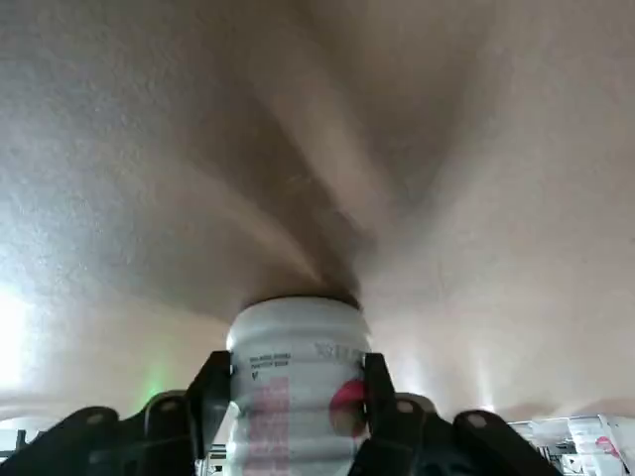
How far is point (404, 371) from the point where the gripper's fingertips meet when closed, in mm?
148

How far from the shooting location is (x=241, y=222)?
0.353ft

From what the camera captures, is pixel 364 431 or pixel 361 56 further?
pixel 364 431

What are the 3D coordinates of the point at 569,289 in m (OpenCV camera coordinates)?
(0.102, 0.019, 0.155)

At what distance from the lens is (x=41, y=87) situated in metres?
0.07

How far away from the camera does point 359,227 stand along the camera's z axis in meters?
0.11

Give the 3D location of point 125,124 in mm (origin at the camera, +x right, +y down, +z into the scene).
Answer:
(-39, -24, 76)

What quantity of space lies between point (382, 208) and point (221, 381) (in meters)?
0.08

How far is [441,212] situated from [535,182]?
0.94 inches

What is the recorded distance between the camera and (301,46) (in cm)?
6.3

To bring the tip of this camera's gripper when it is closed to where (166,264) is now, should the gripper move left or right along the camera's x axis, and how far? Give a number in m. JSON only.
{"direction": "left", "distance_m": 0.043}

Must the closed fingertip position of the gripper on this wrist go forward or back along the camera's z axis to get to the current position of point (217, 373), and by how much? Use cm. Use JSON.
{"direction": "back", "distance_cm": 2.8}

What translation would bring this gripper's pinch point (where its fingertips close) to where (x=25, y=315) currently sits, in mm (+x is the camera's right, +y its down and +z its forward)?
(-118, -20, 8)

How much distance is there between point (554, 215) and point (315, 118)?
0.251 ft

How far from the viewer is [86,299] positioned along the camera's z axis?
15.1cm

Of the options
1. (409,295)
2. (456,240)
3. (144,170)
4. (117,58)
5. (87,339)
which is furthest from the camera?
(87,339)

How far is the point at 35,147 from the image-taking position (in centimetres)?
8.1

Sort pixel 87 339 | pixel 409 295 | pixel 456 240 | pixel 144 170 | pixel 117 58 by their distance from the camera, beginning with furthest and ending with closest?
1. pixel 87 339
2. pixel 409 295
3. pixel 456 240
4. pixel 144 170
5. pixel 117 58

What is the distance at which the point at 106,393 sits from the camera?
13.10 inches

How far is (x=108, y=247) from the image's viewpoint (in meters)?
0.12

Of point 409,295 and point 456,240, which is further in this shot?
point 409,295

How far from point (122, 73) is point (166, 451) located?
0.244 feet

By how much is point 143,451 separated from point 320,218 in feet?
0.23

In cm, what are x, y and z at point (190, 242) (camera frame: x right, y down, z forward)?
(-3.9, 0.0, 11.6)

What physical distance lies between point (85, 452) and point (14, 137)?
73 mm

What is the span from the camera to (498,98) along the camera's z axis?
0.239 ft

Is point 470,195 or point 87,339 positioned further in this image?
point 87,339
